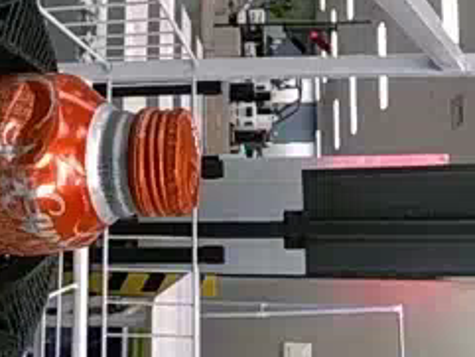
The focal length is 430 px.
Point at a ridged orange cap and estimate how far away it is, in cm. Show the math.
Location: (164, 156)
Endpoints: (164, 111), (164, 215)
Apparent size = 215 − 111 = 104 px
Actual size ≈ 3.4 cm
Distance = focal length × actual size ÷ apparent size = 430 × 3.4 ÷ 104 = 14.1 cm
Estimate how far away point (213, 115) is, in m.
6.847
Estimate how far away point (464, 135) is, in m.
3.614
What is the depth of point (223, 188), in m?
2.016
